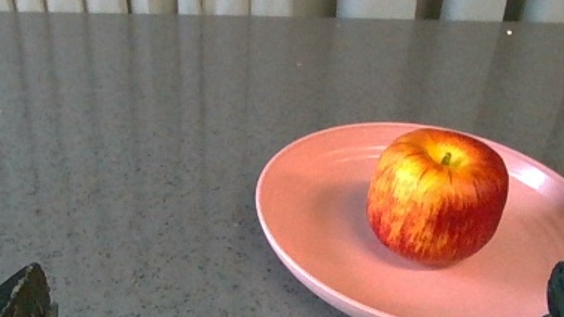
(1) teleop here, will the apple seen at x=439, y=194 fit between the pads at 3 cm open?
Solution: no
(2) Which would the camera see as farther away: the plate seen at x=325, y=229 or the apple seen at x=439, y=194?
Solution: the plate
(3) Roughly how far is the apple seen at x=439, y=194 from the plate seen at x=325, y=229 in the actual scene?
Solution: 3.2 in
